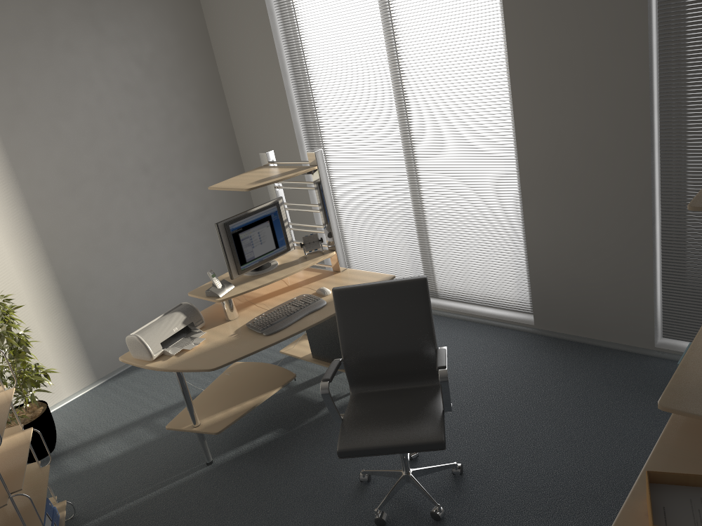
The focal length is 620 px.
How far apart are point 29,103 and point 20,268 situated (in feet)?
3.85

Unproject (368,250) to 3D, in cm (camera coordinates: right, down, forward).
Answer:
(15, -11, 531)

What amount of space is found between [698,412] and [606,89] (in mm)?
2044

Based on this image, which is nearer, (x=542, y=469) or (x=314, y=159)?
(x=542, y=469)

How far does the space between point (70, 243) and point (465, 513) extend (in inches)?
136

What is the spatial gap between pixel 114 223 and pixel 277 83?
1733 mm

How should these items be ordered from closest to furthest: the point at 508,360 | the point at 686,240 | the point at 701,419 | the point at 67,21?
the point at 701,419 < the point at 686,240 < the point at 508,360 < the point at 67,21

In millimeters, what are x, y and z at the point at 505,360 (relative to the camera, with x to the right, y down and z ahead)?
(1028, 654, 4157)

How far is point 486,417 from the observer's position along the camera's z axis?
364 cm

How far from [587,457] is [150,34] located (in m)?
4.40

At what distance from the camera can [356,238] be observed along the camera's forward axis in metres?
5.34

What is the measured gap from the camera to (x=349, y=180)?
513 cm

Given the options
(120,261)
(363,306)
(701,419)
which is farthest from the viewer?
(120,261)

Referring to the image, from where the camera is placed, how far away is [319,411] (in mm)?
4030

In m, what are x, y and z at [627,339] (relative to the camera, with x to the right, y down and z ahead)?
(1.77, 0.49, 3.98)

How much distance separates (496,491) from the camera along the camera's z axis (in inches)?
122

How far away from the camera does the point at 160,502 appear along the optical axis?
351 cm

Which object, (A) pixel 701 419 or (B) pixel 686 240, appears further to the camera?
(B) pixel 686 240

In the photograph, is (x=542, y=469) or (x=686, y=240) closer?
(x=542, y=469)

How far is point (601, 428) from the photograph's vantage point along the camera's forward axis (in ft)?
11.1

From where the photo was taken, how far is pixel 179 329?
365 cm

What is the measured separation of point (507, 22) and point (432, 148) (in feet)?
3.44

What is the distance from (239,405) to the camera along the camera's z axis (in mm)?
3761
